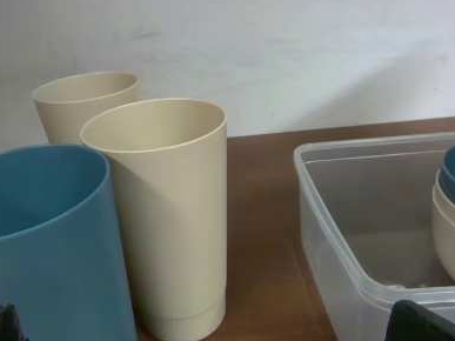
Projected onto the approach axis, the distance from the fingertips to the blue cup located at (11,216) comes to 5 inches.
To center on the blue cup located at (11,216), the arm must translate left.
